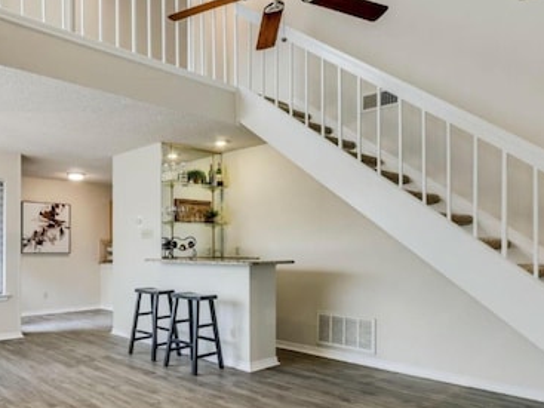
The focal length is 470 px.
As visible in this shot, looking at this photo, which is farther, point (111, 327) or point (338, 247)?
point (111, 327)

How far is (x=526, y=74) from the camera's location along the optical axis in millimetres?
4263

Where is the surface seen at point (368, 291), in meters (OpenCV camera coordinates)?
(0.99, 0.93, 5.08)

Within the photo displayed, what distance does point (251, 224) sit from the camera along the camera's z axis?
6.13 metres

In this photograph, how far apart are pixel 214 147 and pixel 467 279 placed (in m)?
3.65

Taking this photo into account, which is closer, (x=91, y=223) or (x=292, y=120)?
(x=292, y=120)

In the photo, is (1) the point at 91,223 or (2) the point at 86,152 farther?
(1) the point at 91,223

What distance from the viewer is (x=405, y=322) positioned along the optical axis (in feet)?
15.8

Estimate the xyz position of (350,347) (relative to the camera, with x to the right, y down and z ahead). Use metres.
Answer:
(0.83, 1.56, 5.13)

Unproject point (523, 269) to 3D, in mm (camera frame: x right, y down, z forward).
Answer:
(1529, 417, 3152)

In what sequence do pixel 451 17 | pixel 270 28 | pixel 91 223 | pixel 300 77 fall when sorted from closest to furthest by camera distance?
1. pixel 270 28
2. pixel 451 17
3. pixel 300 77
4. pixel 91 223

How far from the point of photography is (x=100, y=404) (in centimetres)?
340

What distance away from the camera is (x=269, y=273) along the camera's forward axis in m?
4.87

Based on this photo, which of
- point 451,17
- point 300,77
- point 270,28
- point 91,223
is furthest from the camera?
point 91,223

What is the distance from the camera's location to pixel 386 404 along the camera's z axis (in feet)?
12.4

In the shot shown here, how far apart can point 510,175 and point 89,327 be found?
5.62m

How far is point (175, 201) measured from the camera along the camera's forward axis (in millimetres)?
5806

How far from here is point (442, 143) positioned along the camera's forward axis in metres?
4.60

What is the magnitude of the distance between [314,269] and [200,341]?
5.11 feet

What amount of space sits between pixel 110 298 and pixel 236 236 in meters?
3.87

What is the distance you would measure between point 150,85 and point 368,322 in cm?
323

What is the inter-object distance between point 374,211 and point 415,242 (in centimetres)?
40

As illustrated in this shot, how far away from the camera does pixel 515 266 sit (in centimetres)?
310
